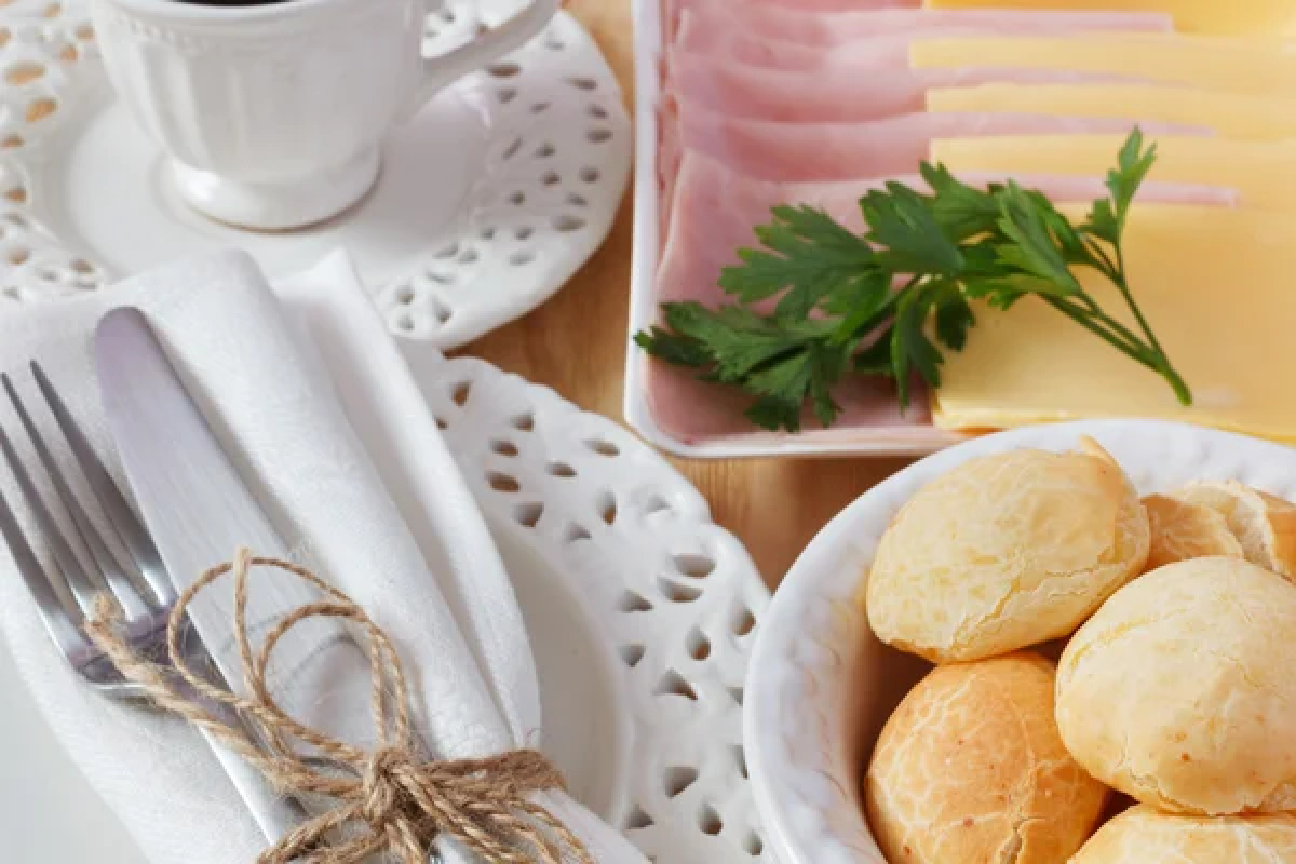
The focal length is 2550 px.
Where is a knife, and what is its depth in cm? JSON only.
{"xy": [191, 513], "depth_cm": 45.6}
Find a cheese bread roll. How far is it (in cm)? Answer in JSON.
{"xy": [1005, 554], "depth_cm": 42.5}
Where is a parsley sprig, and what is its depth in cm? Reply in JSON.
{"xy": [903, 290], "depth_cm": 52.2}
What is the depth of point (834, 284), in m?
0.521
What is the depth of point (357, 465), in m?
0.473
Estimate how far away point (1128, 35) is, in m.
0.614
